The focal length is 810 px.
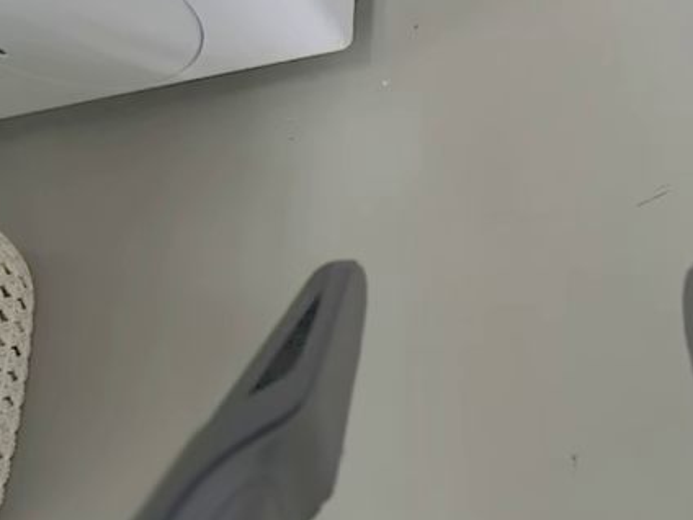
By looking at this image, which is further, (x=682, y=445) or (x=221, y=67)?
(x=221, y=67)

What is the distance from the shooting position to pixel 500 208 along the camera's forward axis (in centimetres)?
33.0

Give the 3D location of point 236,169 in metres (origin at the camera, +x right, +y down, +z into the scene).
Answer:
(-0.052, -0.044, 0.396)

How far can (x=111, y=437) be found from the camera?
0.372m

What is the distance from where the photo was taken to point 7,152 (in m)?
0.462

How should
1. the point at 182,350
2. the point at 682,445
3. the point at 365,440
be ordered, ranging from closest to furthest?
the point at 682,445 < the point at 365,440 < the point at 182,350

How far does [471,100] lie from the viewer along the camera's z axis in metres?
0.354

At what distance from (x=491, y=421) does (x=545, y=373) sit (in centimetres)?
2.6

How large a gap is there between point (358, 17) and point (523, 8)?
0.281 ft

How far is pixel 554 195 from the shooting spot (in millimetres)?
322

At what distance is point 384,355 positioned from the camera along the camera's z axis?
33.0cm

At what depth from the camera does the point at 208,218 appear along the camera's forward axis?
0.392 meters

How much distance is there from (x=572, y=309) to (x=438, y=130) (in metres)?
0.104

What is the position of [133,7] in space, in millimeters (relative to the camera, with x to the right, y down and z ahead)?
(-90, -108, 349)

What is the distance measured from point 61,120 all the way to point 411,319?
0.238 m

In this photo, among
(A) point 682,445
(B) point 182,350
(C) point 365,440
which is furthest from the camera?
(B) point 182,350

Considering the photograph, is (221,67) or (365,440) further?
(221,67)

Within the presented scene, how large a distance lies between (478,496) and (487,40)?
0.652 ft

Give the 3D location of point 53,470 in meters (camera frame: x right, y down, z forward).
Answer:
(-0.122, 0.087, 0.379)

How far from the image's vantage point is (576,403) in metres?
0.291

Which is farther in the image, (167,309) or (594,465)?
(167,309)

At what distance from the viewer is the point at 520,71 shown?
1.145ft

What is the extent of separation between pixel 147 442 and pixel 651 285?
216 millimetres
